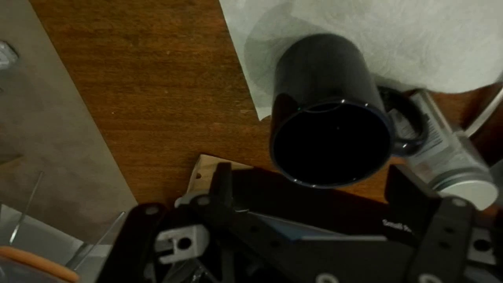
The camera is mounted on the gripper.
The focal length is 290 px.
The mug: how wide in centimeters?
about 11.1 cm
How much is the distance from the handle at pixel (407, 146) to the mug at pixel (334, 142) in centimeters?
about 5.3 cm
